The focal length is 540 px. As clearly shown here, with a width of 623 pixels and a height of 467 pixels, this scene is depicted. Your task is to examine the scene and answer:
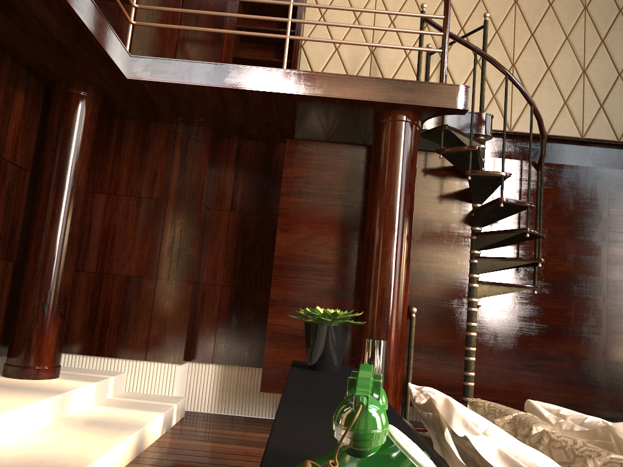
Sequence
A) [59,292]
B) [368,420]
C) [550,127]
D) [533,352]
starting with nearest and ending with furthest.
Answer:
1. [368,420]
2. [59,292]
3. [533,352]
4. [550,127]

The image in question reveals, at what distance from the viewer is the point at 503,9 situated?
15.3ft

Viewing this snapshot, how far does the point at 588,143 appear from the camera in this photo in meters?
4.58

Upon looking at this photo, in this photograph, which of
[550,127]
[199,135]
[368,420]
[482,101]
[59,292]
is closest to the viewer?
[368,420]

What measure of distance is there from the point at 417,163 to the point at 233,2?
2016 mm

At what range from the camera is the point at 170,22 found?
13.6 ft

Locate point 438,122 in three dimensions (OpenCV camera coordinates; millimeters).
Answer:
(907, -794, 3859)

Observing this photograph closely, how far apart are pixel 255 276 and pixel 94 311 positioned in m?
1.23

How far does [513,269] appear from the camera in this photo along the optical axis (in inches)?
149

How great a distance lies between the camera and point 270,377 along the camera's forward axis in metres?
3.66

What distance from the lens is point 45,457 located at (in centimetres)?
226

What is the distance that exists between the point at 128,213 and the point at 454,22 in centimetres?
316

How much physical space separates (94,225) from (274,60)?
1.92m

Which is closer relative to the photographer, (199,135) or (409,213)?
(409,213)

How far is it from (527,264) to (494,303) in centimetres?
35

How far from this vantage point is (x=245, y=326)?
4257mm

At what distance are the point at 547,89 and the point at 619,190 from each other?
1159 millimetres

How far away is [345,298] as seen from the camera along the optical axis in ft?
12.3

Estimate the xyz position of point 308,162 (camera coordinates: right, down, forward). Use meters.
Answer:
(-0.02, -0.51, 3.88)

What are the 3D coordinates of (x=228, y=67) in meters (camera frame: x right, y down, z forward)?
(-0.53, -1.07, 3.47)

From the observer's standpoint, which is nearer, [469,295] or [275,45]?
[469,295]

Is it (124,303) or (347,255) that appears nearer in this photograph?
(347,255)

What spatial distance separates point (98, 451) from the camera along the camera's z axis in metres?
2.41
